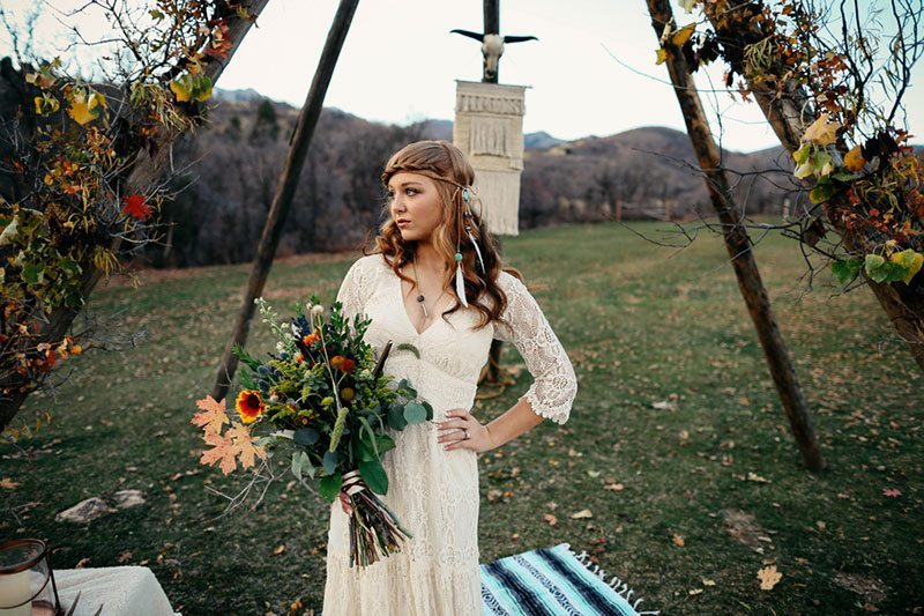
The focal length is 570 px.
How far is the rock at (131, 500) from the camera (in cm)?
445.7
